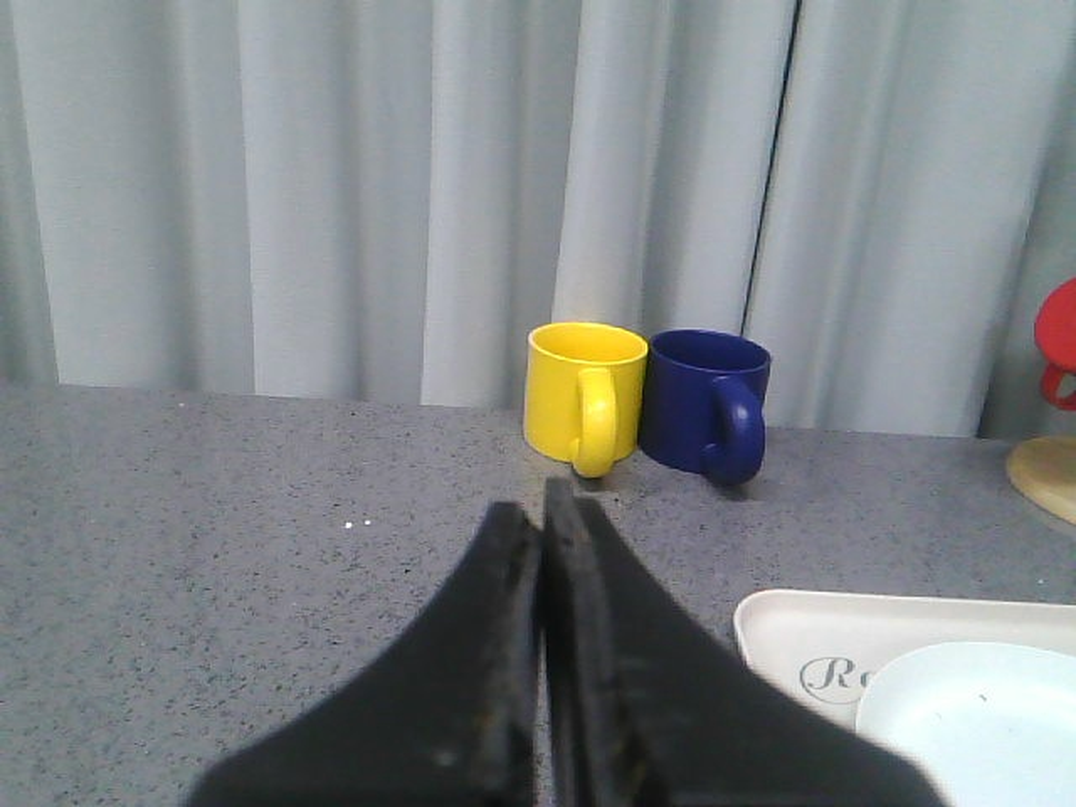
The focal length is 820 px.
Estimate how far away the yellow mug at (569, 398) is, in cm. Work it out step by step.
Actual size ≈ 8.5 cm
Endpoints: (525, 396), (639, 402)
Size in the image = √((639 − 525)² + (402 − 396)²) = 114 px
Distance = focal length × actual size ÷ size in the image = 820 × 8.5 ÷ 114 = 61.1 cm
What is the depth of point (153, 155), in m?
0.631
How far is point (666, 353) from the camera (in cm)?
64.2
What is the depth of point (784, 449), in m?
0.649
